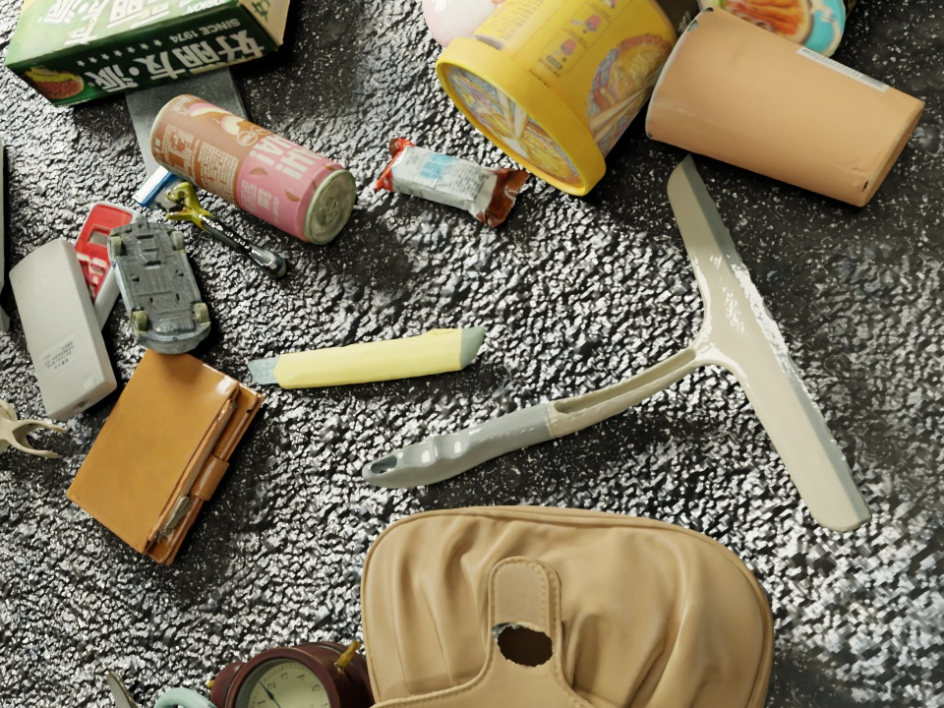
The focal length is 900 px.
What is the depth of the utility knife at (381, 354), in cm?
58.8
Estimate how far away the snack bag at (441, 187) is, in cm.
59.5
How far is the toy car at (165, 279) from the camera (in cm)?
65.1
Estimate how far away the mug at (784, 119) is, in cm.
49.5
